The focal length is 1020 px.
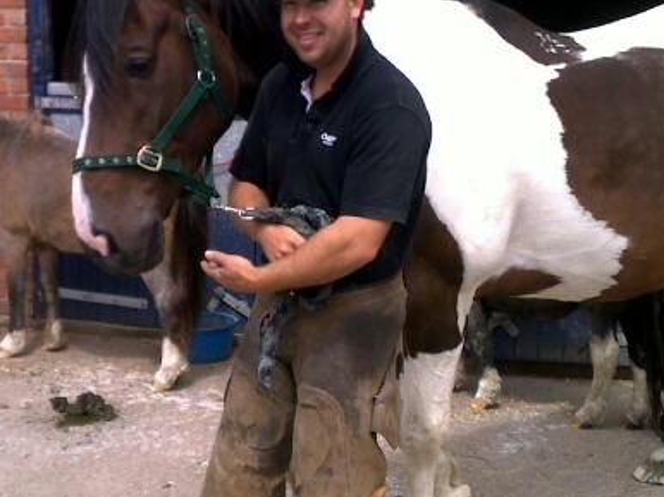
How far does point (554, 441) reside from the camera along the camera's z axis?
467 centimetres

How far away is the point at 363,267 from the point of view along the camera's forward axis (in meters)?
2.51

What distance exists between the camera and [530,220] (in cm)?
325

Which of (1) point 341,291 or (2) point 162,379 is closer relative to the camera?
(1) point 341,291

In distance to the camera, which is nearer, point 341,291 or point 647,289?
point 341,291

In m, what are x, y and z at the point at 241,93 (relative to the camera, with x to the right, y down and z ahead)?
(-0.26, -0.44, 2.89)

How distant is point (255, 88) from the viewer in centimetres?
290

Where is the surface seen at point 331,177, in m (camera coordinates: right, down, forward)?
(0.00, -0.17, 2.46)

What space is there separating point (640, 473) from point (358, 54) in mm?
2516

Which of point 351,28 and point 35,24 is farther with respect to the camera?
point 35,24

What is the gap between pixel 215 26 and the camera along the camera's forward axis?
9.13 feet

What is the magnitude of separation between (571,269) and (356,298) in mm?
1134

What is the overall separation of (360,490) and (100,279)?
13.5 feet

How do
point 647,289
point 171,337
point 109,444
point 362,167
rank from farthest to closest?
point 171,337 → point 109,444 → point 647,289 → point 362,167

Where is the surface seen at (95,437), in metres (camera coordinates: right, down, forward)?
(-1.08, 0.87, 4.62)

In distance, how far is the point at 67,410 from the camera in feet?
15.9

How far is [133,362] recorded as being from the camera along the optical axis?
5.87 m

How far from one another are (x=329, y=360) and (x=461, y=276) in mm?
708

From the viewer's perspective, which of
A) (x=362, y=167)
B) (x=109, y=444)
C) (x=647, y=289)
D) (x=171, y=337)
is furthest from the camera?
(x=171, y=337)

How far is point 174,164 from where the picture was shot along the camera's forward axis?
8.63ft

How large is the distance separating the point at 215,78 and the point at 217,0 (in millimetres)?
232

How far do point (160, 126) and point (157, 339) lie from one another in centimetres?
387

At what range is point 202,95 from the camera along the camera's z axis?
2.68 metres
